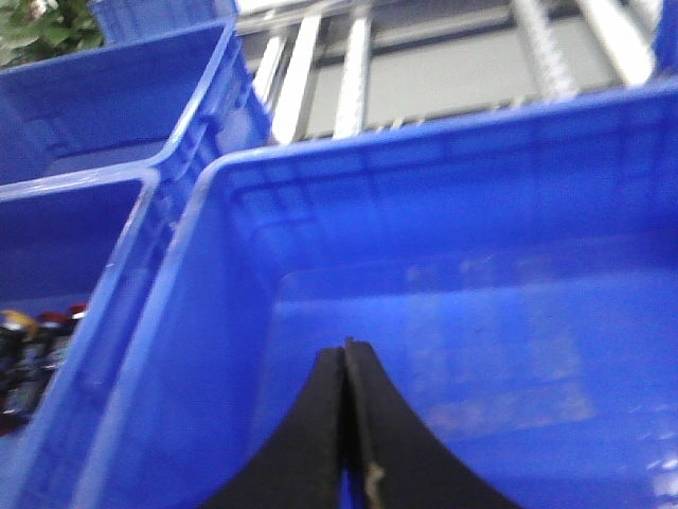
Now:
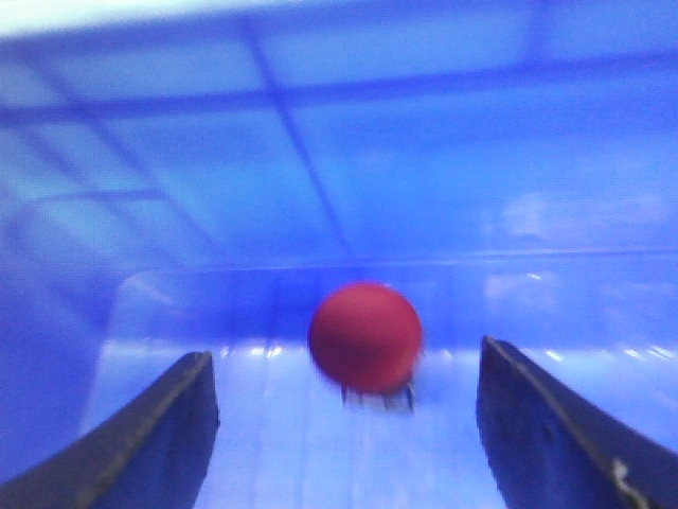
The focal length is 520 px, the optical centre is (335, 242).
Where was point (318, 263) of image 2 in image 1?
[379, 263]
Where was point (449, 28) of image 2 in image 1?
[424, 148]
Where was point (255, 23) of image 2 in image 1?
[365, 148]
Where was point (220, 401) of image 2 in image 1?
[333, 324]
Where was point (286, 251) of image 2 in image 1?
[364, 255]
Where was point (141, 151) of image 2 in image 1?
[314, 198]
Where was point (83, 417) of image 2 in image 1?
[266, 333]
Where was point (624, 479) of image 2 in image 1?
on the gripper
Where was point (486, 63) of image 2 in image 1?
[438, 159]
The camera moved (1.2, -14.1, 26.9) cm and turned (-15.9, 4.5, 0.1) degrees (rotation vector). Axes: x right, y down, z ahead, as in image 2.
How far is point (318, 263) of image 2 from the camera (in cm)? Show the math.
Match in image 1: (379, 263)
Lens distortion: small
With the camera's turn undone = (379, 263) rotated by (15.9, -4.5, -0.1) degrees = (338, 116)
Disparity in y = 116 − 263 = -147 px
Pixels from centre = 116 − 242 = -126 px
Depth = (focal length × move down − pixels from centre × move ahead) / disparity = (520 × (-14.1) − (-126) × 26.9) / (-147) = (-7332 − (-3389.4)) / (-147) = -3942.6 / (-147) = 26.8 cm
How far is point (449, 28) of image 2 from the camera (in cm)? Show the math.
Match in image 1: (424, 148)
Lens distortion: small
With the camera's turn undone = (424, 148) rotated by (15.9, -4.5, -0.1) degrees = (388, -11)
Disparity in x = 388 − 449 = -61 px
Pixels from centre = 388 − 335 = 53 px
Depth = (focal length × move right − pixels from centre × move ahead) / disparity = (520 × 1.2 − 53 × 26.9) / (-61) = (624 − 1425.7) / (-61) = -801.7 / (-61) = 13.1 cm
